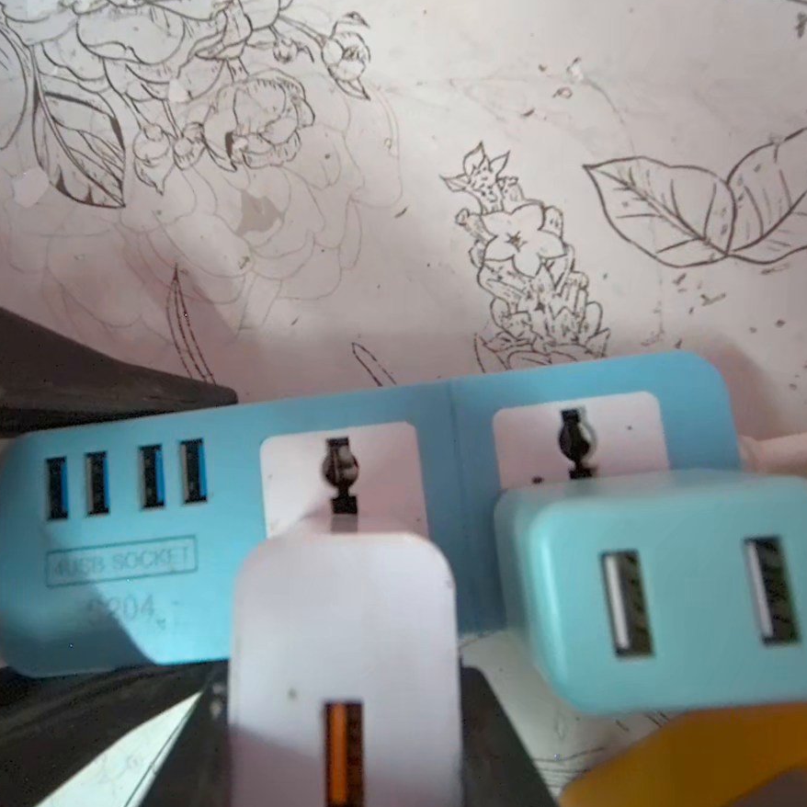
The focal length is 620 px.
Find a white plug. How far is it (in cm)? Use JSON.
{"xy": [346, 633], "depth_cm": 7.7}
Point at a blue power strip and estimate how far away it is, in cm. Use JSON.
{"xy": [113, 587], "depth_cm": 11.9}
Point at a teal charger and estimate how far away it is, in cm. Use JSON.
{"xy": [683, 596], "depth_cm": 7.8}
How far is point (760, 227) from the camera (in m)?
0.158
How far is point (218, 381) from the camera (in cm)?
17.3
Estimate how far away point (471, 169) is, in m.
0.170
